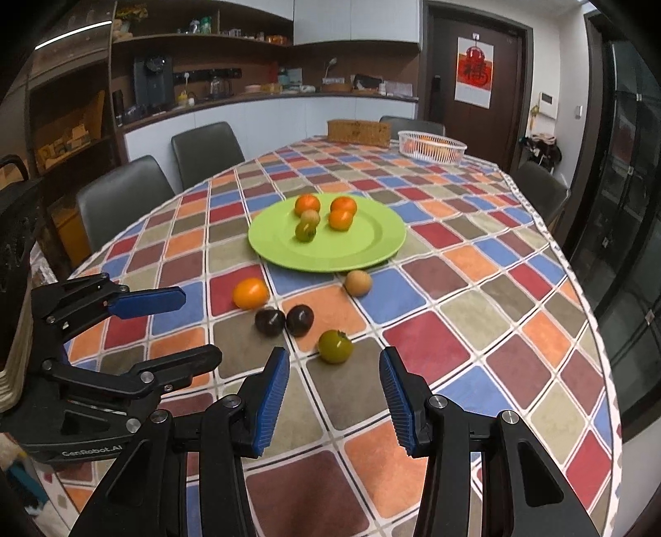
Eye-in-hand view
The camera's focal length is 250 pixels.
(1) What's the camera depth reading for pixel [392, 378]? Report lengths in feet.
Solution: 0.3 ft
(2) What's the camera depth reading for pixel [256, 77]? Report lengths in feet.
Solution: 5.0 ft
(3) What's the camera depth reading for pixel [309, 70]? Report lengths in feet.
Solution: 5.5 ft
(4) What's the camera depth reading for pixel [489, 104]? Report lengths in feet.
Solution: 4.9 ft
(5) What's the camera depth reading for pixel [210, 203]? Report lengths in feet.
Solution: 1.5 ft
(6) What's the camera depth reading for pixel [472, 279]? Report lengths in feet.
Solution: 0.9 ft
